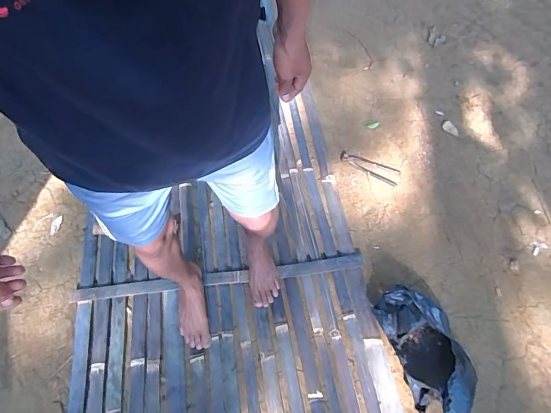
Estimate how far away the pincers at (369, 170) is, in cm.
144.2
